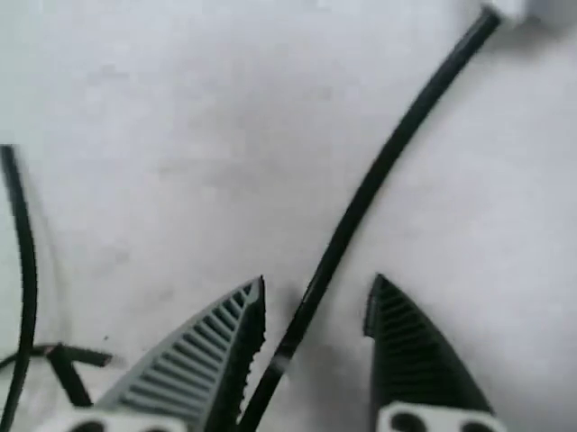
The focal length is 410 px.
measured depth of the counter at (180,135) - 0.127 m
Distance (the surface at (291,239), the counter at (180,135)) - 0.048 m
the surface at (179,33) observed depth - 0.122 m
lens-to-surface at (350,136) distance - 0.116 m
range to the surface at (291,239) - 0.125 m
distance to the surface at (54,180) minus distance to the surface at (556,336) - 0.029 m
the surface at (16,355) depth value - 0.150 m
